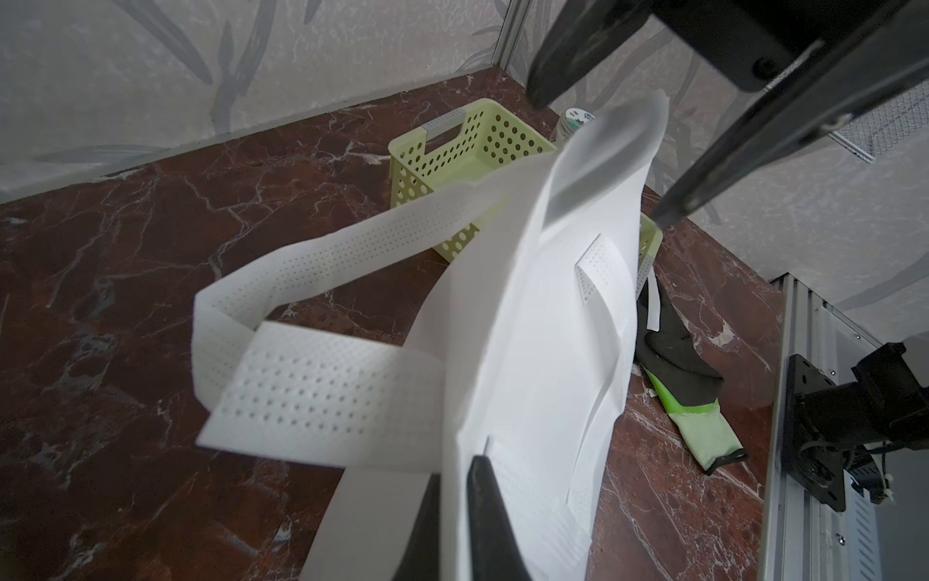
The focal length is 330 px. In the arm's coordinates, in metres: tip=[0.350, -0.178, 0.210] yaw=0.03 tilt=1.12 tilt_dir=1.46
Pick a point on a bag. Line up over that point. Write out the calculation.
Bag: pixel (543, 388)
Spot straight below the gripper: (392, 516)
Error right in the image ≈ 0.050 m
Error up in the image ≈ 0.041 m
Image right, in the arm's axes = (cos(yaw), sin(yaw)) = (cos(0.03), sin(0.03)) = (1.000, 0.030)
Image up, in the arm's axes = (-sin(yaw), cos(yaw)) = (-0.030, 1.000)
Move = error right × image right + error up × image up = 0.050 × (1.000, 0.030) + 0.041 × (-0.030, 1.000) = (0.049, 0.043) m
Target = tip + move = (0.350, -0.178) + (0.049, 0.043) = (0.399, -0.135) m
Distance to move = √(0.049² + 0.043²) = 0.065 m
Lined up already (within 0.02 m)? 0.065 ≥ 0.02, so no
